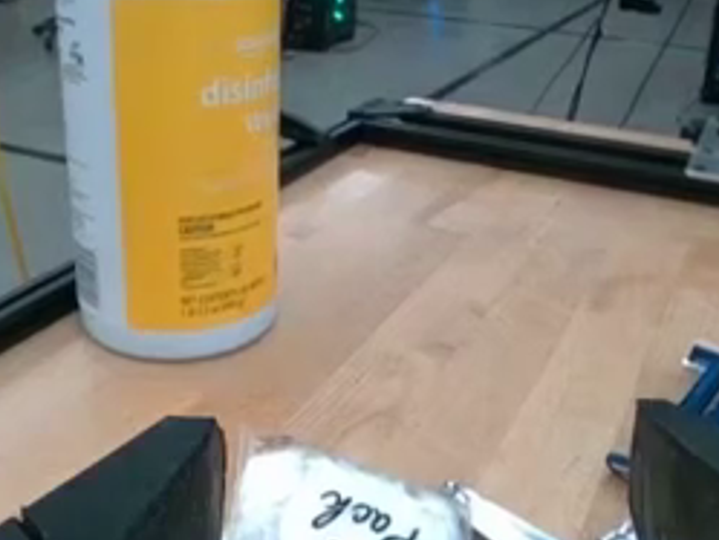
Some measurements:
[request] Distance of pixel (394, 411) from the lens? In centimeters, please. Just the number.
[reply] 45.0
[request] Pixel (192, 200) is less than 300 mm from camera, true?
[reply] Nope.
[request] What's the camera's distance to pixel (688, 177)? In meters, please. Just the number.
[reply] 0.749
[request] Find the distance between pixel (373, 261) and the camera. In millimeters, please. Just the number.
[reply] 614
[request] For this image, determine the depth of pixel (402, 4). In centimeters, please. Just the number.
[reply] 502.9
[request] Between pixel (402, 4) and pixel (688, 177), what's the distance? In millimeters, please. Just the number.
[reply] 4489
